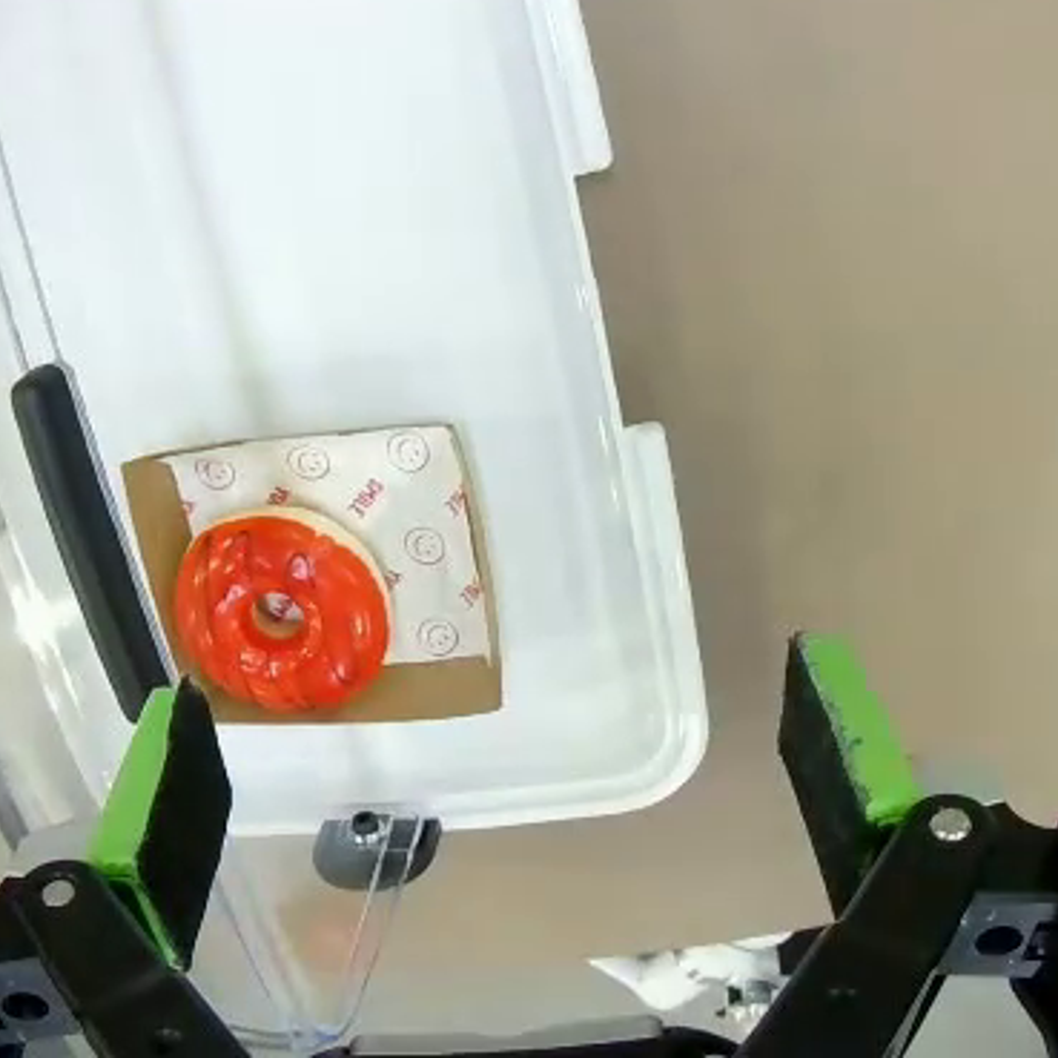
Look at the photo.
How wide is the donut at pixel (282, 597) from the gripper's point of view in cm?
8.9 centimetres
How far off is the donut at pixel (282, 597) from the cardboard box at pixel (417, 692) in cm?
7.5 centimetres
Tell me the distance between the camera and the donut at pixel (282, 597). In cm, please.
42.1 centimetres
